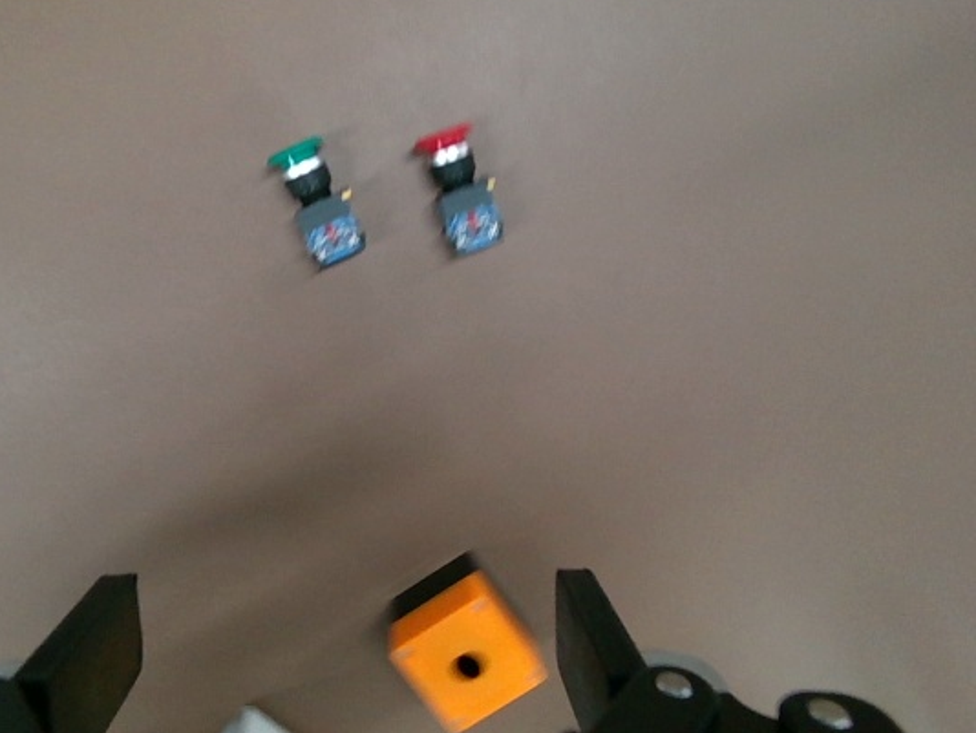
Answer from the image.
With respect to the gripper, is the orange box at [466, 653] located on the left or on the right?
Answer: right
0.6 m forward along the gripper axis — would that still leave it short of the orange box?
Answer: no
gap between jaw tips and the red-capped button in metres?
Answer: ~0.336 m
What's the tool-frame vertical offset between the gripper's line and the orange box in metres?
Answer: down 0.192 m
